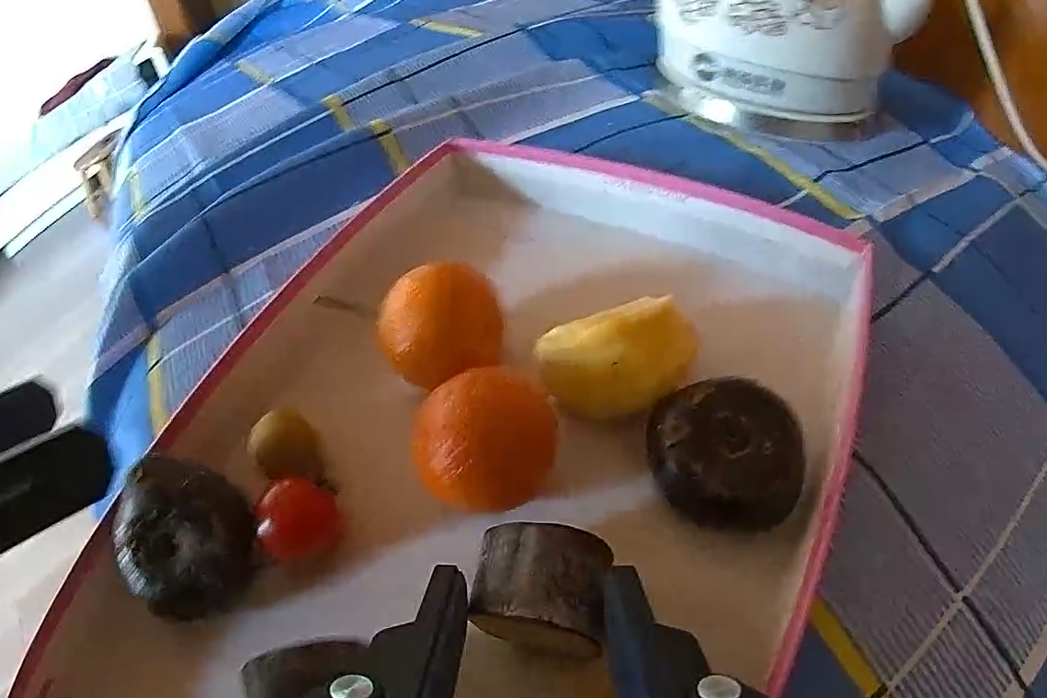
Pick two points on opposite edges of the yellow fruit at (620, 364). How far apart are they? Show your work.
Real size ≈ 3.1 cm
Edges: (603, 311), (636, 414)
Apparent size = √((636 - 603)² + (414 - 311)²) = 108 px
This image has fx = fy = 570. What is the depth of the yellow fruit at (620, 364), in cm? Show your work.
Distance = focal length · real size / apparent size = 570 · 3.1 / 108 = 16.4 cm
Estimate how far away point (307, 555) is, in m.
0.151
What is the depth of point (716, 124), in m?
0.281
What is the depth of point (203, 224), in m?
0.241
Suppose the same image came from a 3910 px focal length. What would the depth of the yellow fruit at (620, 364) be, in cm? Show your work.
Distance = focal length · real size / apparent size = 3910 · 3.1 / 108 = 112.2 cm
